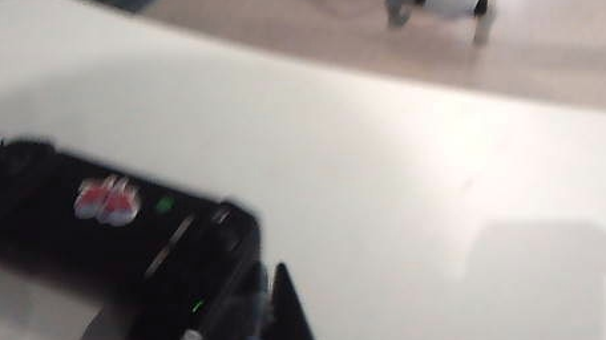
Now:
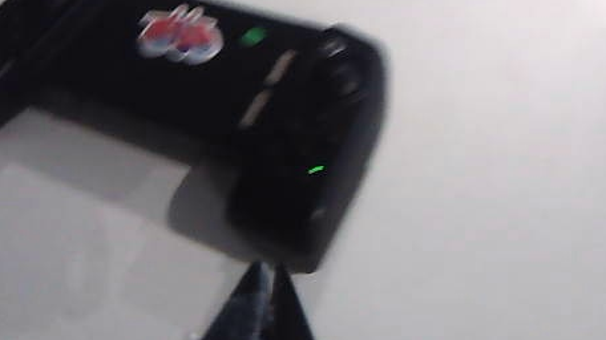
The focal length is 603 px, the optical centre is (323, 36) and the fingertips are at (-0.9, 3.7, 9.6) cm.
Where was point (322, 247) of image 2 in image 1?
out of view
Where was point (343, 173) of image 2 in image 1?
[219, 309]
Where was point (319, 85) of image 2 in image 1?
[208, 243]
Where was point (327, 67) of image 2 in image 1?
[216, 230]
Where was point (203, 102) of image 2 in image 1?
[120, 254]
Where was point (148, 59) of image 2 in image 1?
[82, 219]
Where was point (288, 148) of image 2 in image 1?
[178, 290]
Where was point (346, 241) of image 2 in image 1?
out of view
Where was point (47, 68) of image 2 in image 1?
[1, 222]
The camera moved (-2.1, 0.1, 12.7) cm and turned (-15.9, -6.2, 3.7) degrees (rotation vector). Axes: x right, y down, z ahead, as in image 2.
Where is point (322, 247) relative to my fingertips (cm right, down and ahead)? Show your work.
In image 1: out of view, so can't triangulate
Depth by eye ≈ 23.2 cm
Right of the camera = (x − centre x) × depth / focal length = (322 − 323) × 23.2 / 603 = 0.0 cm
Down from the camera = (y − centre y) × depth / focal length = (247 − 36) × 23.2 / 603 = 8.1 cm
From the fingertips = (right, down, depth) − fingertips = (0.0, 8.1, 23.2) − (-0.9, 3.7, 9.6) = (0.9, 4.4, 13.6) cm
Between the fingers? no
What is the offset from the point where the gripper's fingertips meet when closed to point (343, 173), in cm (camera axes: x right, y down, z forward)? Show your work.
In image 1: (219, 309)
Lens distortion: small
With the camera's turn undone = (219, 309) rotated by (15.9, 6.2, -3.7) degrees = (302, 127)
Disparity in y = 127 − 173 = -46 px
Pixels from centre = 127 − 36 = 91 px
Depth = (focal length × move down − pixels from centre × move ahead) / disparity = (603 × 0.1 − 91 × 12.7) / (-46) = (60.3 − 1155.7) / (-46) = -1095.4 / (-46) = 23.8 cm
Right of the camera = (x − centre x) × depth / focal length = (343 − 323) × 23.8 / 603 = 0.8 cm
Down from the camera = (y − centre y) × depth / focal length = (173 − 36) × 23.8 / 603 = 5.4 cm
From the fingertips = (right, down, depth) − fingertips = (0.8, 5.4, 23.8) − (-0.9, 3.7, 9.6) = (1.7, 1.7, 14.2) cm
Between the fingers? no
